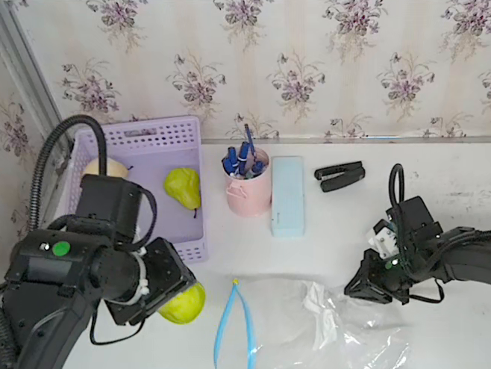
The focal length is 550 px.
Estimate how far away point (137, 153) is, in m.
1.20
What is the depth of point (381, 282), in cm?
89.6
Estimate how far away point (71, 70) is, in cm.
112.2
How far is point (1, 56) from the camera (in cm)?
103.0
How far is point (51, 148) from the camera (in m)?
0.57
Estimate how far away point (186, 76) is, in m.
1.14
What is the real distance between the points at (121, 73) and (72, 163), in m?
0.21
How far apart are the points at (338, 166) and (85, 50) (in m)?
0.56
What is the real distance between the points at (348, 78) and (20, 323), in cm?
84.8
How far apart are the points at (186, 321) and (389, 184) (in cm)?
36.7
